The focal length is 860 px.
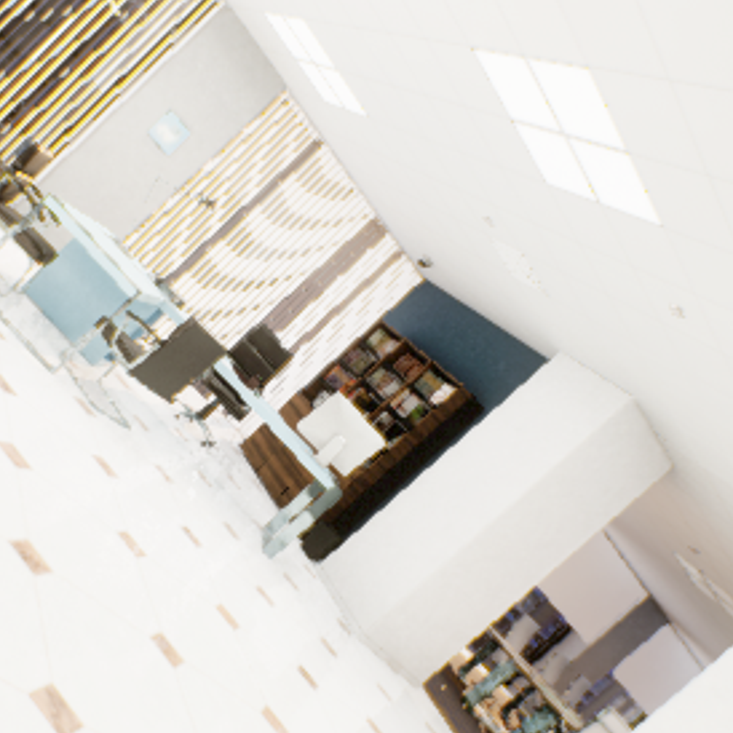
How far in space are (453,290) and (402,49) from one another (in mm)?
4439

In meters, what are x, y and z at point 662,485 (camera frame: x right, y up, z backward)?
(2.84, -1.20, -8.73)

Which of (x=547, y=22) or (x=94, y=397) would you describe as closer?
(x=547, y=22)

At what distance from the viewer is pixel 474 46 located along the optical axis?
4.76 metres

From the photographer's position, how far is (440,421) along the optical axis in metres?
8.50

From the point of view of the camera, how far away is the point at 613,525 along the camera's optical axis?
13.0 meters

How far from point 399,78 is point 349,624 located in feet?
14.2

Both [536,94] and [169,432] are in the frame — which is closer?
[536,94]

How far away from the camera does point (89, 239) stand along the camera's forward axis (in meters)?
5.09

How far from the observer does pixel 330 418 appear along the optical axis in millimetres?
6604

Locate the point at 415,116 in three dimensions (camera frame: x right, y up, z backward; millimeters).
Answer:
(316, 1795, -6400)

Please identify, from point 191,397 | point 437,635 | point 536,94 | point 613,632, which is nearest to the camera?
point 536,94

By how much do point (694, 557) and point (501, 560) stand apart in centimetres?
369

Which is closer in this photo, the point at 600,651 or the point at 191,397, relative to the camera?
the point at 191,397

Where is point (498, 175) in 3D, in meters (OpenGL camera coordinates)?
(0.84, 1.26, -5.93)

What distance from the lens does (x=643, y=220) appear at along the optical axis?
4706 mm

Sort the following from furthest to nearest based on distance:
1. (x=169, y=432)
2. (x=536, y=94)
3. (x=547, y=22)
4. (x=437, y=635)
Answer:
(x=437, y=635), (x=169, y=432), (x=536, y=94), (x=547, y=22)

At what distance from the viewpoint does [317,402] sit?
9555 millimetres

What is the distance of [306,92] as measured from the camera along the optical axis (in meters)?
8.53

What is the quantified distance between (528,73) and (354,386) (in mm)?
5229

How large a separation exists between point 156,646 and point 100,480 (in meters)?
1.27

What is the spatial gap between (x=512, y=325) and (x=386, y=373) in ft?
4.61

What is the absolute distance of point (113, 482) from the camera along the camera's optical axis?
14.7ft
